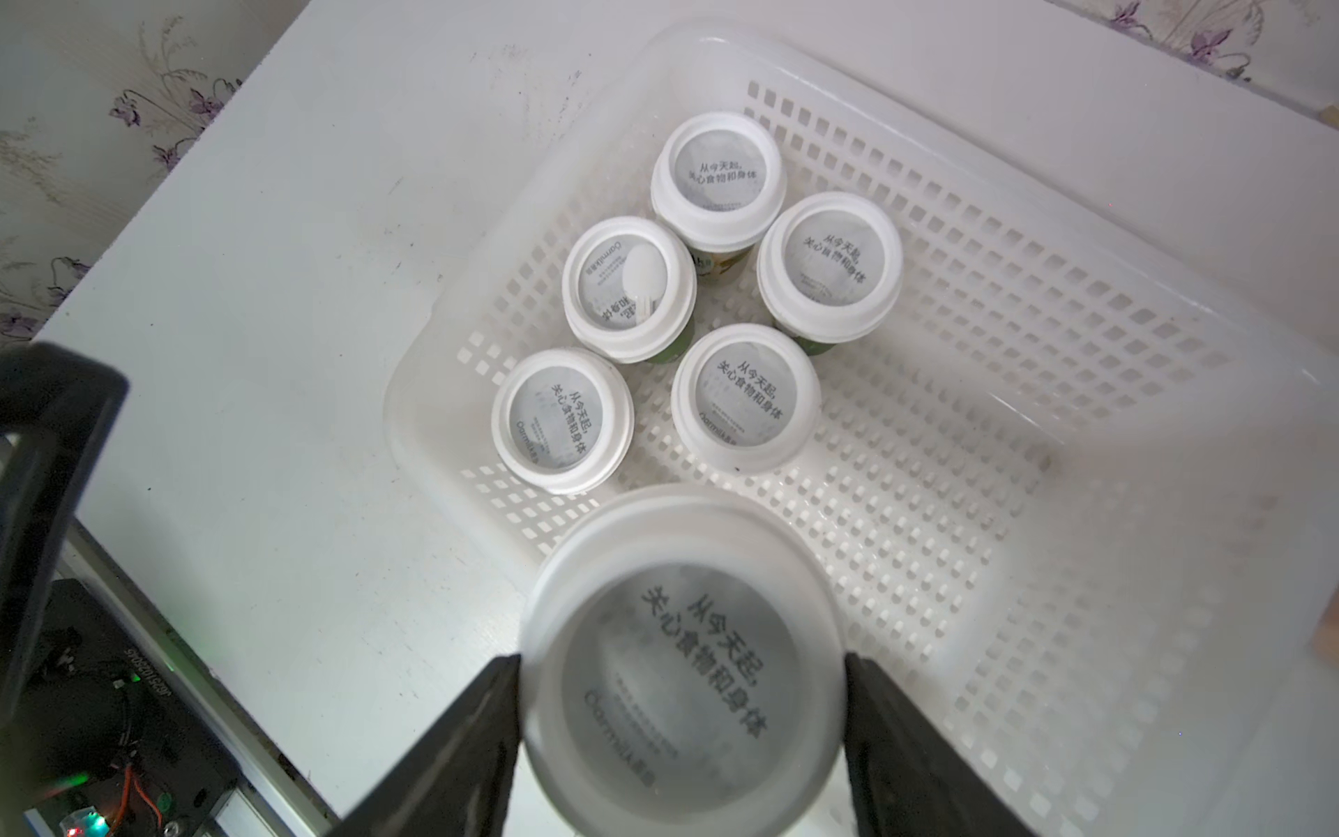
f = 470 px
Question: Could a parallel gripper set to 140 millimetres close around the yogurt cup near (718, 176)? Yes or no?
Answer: yes

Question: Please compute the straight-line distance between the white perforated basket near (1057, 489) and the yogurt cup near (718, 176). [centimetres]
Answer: about 25.7 centimetres

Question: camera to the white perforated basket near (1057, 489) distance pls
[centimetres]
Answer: about 27.4 centimetres

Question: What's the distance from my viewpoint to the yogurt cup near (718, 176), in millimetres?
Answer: about 247 millimetres

